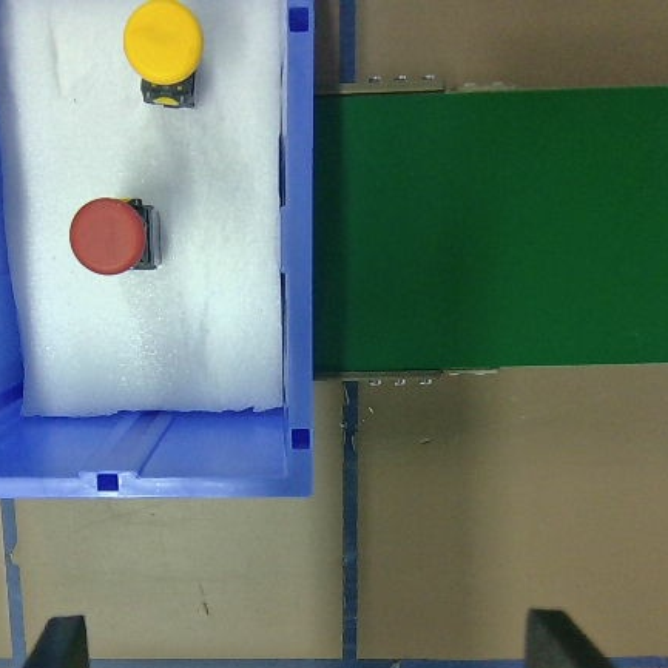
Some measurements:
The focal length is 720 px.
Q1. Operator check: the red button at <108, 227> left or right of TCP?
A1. left

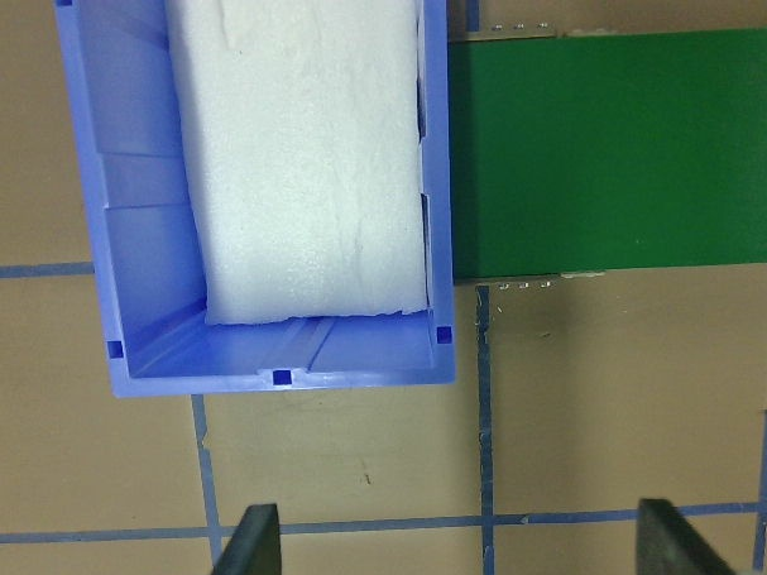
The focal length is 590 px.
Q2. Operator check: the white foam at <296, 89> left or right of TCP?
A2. left

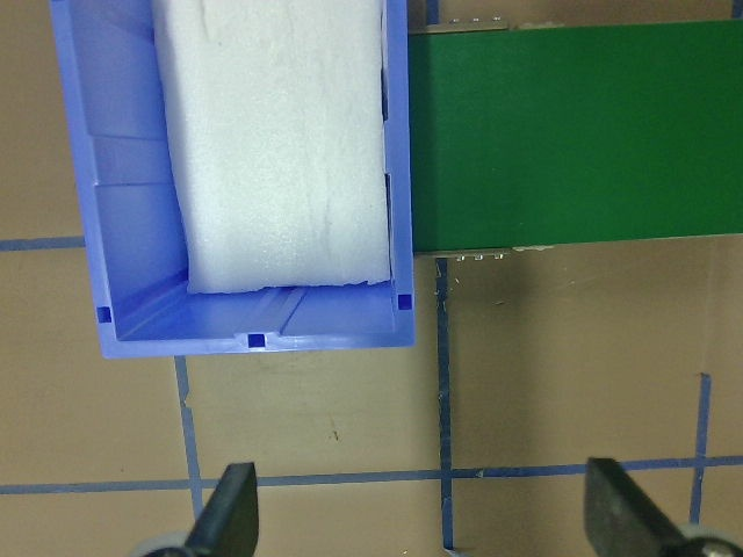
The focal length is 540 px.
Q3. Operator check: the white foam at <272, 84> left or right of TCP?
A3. left

